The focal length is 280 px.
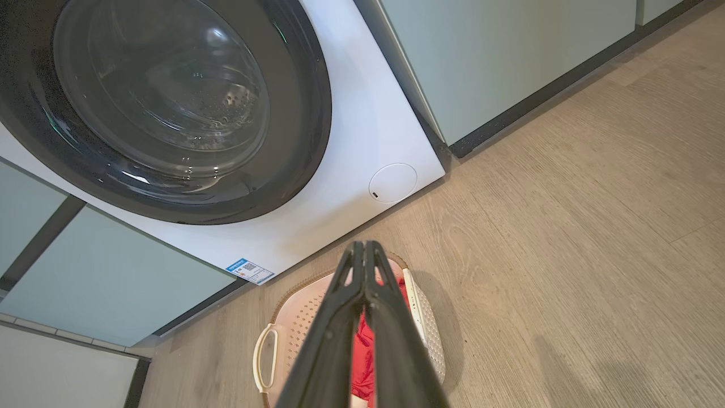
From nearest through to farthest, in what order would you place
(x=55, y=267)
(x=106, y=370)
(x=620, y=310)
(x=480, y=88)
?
(x=620, y=310) → (x=480, y=88) → (x=55, y=267) → (x=106, y=370)

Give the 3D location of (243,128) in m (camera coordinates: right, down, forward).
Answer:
(-0.208, -0.132, 0.500)

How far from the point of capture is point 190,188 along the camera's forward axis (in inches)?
21.28

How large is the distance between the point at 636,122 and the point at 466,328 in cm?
50.1

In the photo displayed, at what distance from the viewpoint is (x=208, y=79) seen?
0.442 meters

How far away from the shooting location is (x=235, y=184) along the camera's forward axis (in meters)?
0.542

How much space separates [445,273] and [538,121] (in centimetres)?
41.4

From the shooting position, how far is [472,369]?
0.432m

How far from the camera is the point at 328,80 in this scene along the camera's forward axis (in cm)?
42.5

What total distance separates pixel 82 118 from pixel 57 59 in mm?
91

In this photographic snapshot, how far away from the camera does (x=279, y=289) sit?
0.792 meters

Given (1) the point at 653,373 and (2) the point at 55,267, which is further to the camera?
(2) the point at 55,267

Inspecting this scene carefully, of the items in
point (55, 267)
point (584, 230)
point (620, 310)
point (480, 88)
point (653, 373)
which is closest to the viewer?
point (653, 373)

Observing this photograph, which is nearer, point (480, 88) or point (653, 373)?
point (653, 373)

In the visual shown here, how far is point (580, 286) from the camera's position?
1.356 ft

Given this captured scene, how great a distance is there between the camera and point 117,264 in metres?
0.657

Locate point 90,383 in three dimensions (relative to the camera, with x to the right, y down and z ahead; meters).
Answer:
(-0.848, 0.574, 0.833)

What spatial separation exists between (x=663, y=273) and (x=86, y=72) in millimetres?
878

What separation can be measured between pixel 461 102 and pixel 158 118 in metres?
0.554

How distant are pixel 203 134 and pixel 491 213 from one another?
574mm

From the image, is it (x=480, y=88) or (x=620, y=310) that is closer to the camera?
(x=620, y=310)

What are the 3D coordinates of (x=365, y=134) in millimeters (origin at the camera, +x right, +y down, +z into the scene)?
(11, -130, 540)

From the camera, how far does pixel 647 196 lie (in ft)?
1.399
